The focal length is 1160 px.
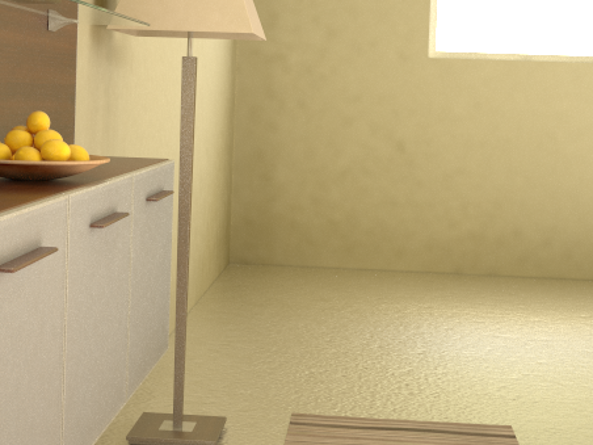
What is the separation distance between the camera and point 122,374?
9.26 feet

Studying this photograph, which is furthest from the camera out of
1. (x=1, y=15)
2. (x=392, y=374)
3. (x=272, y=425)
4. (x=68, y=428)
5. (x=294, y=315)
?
(x=294, y=315)

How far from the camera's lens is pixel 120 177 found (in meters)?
2.67

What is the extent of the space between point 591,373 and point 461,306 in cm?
166

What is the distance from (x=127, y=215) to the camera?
2.64 meters

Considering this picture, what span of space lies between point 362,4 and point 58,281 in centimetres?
634

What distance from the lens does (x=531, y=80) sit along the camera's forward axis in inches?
323

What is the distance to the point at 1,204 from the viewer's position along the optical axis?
77.3 inches

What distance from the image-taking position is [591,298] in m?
7.57

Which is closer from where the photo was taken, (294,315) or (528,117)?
(294,315)

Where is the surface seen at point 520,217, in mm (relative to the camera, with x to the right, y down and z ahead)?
(1585, -42, 8311)

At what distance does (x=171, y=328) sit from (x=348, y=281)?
216 centimetres

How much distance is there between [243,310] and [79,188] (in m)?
4.38

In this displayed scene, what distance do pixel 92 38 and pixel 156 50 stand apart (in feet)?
4.02

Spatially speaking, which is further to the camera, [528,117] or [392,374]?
[528,117]

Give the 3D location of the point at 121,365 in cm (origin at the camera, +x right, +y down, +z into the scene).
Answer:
(-42, 34, 280)

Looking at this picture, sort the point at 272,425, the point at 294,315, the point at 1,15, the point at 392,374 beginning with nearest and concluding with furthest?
the point at 1,15, the point at 272,425, the point at 392,374, the point at 294,315

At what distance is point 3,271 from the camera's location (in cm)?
179

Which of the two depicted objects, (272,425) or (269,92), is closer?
(272,425)

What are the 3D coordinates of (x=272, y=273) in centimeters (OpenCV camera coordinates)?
(-17, 35, 808)

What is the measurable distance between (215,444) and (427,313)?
295 cm

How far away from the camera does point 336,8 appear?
27.0 ft

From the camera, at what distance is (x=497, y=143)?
325 inches
